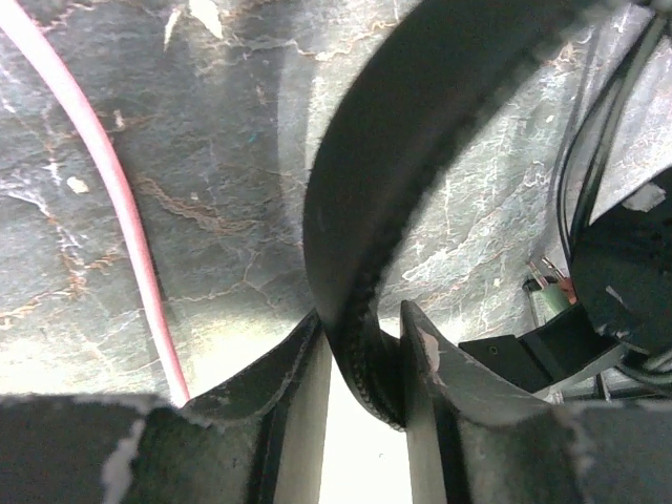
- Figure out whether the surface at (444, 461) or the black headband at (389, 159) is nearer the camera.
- The surface at (444, 461)
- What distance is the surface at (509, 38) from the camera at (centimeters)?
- 6.9 cm
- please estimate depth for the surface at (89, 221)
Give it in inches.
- 3.9 in
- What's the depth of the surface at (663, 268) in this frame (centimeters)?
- 14.2 cm
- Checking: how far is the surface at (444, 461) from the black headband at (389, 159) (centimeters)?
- 5.0 cm
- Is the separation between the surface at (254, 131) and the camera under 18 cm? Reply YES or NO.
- YES
